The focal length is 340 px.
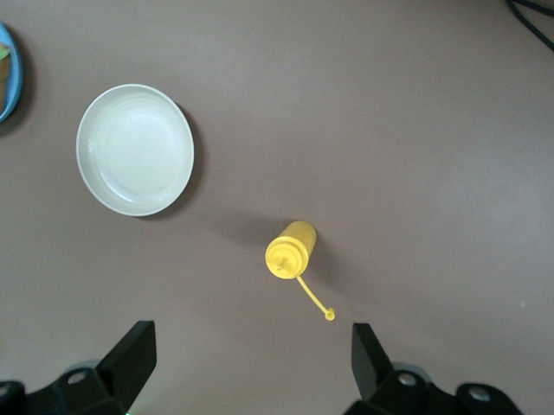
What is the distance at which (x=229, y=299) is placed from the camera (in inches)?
21.05

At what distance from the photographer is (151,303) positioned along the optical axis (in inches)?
22.11

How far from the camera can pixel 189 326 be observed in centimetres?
55.4

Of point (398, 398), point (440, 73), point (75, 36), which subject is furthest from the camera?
point (75, 36)

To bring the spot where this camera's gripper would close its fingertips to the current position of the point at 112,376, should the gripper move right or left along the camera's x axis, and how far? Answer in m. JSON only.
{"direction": "left", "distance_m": 0.046}

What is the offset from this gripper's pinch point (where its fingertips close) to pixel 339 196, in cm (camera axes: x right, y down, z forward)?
(9.8, -7.7, 32.1)

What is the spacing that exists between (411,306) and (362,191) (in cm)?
18.3

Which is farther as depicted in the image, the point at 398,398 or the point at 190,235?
the point at 190,235

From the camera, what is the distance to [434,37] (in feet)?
1.438

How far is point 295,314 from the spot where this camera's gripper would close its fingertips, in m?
0.371

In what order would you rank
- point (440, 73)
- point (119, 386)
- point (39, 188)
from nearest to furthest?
point (119, 386) → point (440, 73) → point (39, 188)

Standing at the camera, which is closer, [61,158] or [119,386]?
[119,386]

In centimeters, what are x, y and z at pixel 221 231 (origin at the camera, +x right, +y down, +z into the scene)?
(-9.0, 3.5, 52.3)

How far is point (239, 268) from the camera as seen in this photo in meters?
0.525

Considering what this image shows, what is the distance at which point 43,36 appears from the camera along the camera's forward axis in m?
0.539

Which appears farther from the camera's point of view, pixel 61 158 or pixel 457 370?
pixel 61 158

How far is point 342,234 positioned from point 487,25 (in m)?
0.332

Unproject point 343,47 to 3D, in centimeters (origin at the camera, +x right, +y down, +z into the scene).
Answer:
(8.8, -22.4, 46.0)

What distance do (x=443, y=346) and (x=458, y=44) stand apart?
41.9 cm

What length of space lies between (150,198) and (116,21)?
0.916ft

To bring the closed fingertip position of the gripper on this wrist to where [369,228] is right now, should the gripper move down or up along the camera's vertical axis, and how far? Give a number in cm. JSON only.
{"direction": "up", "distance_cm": 3.1}

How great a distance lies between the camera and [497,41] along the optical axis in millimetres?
426

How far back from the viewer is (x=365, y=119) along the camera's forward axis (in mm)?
466

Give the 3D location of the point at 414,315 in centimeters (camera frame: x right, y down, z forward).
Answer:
(19.7, 15.5, 48.6)

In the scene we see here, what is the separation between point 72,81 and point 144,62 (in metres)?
0.132

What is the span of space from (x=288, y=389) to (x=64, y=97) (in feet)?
1.971

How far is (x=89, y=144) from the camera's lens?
53.2cm
